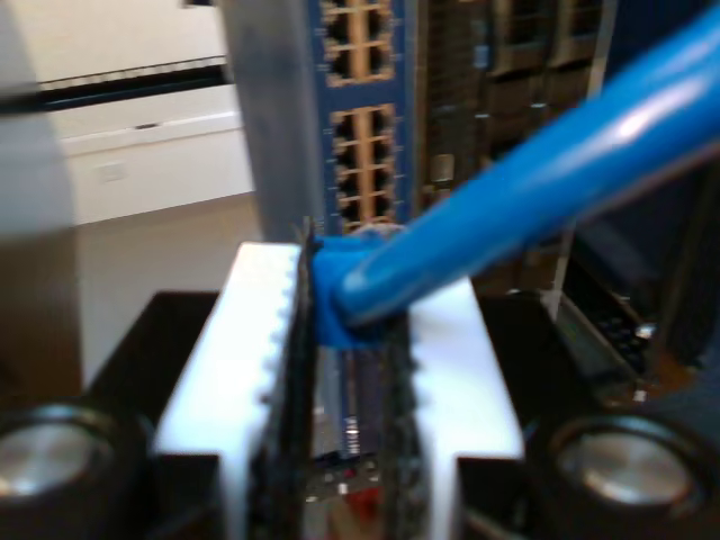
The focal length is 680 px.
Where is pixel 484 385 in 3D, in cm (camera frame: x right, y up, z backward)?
(1.3, -1.3, -7.5)

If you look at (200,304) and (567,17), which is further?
(567,17)

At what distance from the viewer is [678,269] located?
0.464m

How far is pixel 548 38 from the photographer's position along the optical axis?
265mm

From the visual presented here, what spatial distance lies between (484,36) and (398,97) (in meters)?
0.039

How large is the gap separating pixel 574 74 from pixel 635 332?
0.285 meters

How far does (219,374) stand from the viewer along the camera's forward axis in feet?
0.246

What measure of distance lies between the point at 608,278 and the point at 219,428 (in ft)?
1.795

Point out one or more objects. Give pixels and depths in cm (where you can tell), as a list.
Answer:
- bright-blue cable (540, 168)
- blue network switch (360, 156): 28.6 cm

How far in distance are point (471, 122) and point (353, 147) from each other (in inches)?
1.96

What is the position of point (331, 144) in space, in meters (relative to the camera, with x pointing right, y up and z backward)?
(-0.015, 0.051, -0.282)

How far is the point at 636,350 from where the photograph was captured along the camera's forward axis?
49.5 cm

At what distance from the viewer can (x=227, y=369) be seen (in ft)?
0.248

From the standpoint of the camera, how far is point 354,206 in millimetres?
299

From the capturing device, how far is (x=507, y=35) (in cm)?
26.2

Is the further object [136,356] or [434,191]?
[434,191]

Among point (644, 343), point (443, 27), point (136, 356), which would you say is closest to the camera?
point (136, 356)

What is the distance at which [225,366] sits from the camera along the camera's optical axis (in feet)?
0.250
